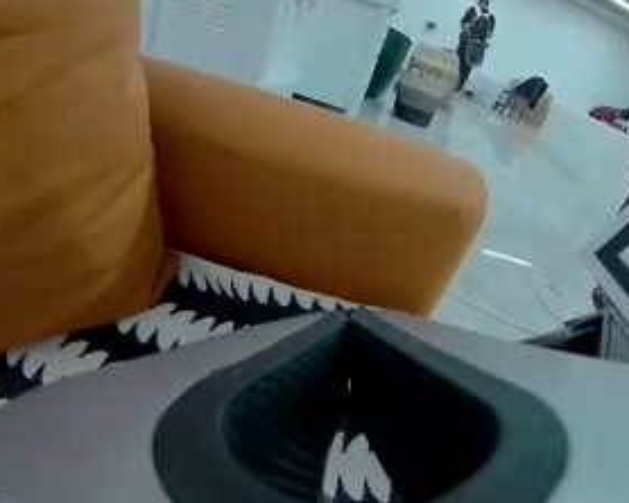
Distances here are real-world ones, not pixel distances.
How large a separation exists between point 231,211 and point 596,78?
5.50 metres

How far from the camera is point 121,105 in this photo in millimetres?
184

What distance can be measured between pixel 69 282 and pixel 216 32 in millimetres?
583

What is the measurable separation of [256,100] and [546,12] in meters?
5.12

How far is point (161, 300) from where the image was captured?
27.8 cm

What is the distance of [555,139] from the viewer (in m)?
2.73

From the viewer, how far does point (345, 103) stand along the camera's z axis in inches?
57.60

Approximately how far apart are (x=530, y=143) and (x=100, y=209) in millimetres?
3570

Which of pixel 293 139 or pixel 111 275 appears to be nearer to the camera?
pixel 111 275

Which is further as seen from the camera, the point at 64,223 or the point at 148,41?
the point at 148,41

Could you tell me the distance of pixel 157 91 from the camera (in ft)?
0.82

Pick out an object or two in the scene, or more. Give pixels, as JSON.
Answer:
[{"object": "blanket", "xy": [365, 497]}]

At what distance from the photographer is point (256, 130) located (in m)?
0.25

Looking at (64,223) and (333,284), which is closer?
(64,223)

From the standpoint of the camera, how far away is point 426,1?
344.0 centimetres

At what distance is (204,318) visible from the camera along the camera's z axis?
281mm

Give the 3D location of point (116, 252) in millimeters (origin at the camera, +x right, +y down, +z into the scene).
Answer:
(-131, 6, 217)

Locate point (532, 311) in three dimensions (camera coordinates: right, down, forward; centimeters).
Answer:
(67.5, 22.1, 97.1)
